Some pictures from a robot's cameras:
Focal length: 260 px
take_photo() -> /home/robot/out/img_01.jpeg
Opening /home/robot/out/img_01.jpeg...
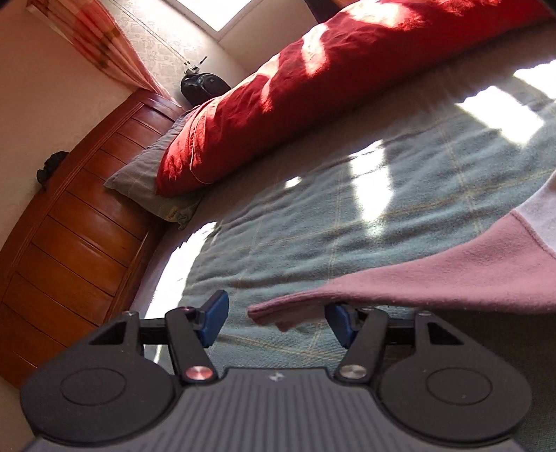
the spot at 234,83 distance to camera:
1.83 meters
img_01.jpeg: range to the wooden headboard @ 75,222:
0.72 meters
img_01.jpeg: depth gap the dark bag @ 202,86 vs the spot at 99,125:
0.45 meters
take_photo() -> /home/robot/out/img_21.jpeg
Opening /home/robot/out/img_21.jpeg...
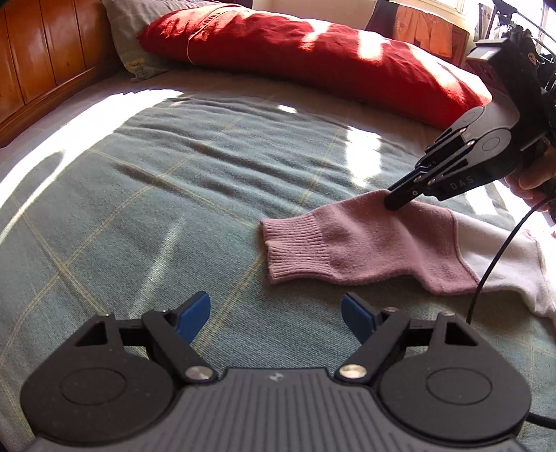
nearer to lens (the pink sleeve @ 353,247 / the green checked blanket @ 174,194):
The pink sleeve
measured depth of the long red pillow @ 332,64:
0.48 meters
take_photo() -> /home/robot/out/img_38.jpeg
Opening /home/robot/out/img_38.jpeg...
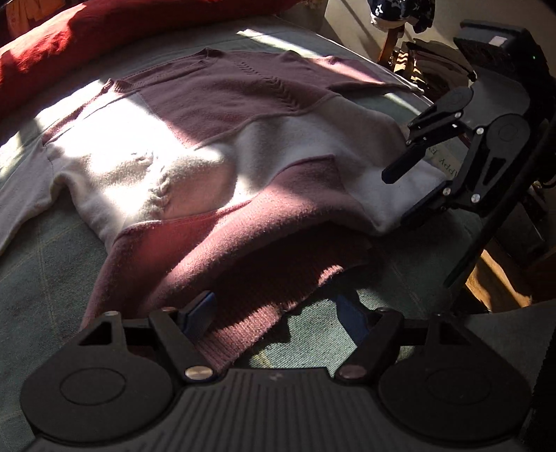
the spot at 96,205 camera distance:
0.22 meters
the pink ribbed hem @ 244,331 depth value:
0.19 meters
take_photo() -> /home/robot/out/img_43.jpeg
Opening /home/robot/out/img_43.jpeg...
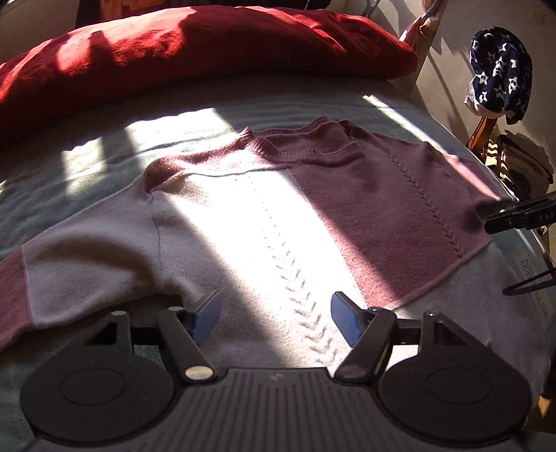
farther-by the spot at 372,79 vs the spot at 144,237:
0.45 meters
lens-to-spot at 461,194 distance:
0.36 meters
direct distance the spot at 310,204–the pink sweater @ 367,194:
0.08 meters
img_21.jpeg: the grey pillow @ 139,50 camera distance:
0.58 meters
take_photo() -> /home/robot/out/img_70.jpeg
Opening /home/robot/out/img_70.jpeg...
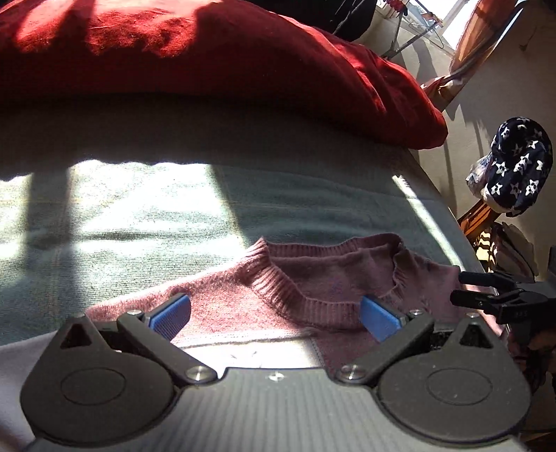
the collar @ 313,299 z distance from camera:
0.22 meters
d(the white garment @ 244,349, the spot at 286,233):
0.12 meters
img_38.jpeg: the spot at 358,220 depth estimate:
0.24 meters
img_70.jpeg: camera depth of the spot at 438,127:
0.62 meters
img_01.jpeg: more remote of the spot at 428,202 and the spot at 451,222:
The spot at 428,202
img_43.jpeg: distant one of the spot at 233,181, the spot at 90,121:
The spot at 90,121
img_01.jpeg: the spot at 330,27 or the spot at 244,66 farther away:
The spot at 244,66
